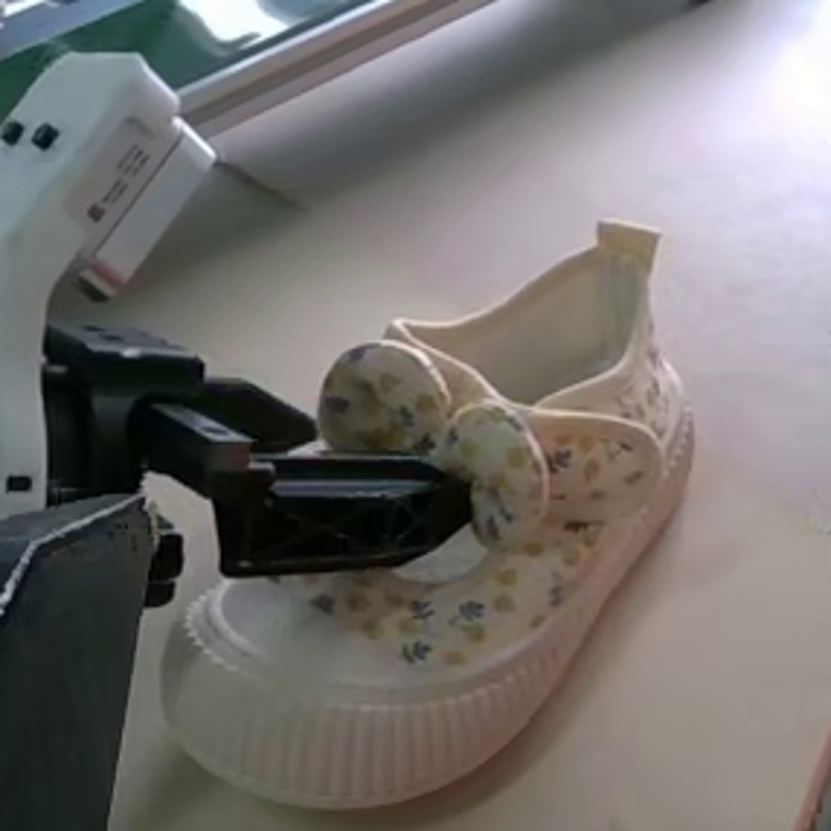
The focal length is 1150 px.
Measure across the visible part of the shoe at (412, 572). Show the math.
Physical size ≈ 16.8 cm
Endpoints: (262, 795), (645, 229)
Size in pixels = √((645 − 262)² + (795 − 229)²) = 683 px
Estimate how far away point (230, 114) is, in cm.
37.7
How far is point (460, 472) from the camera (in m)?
0.26
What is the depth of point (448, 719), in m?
0.25
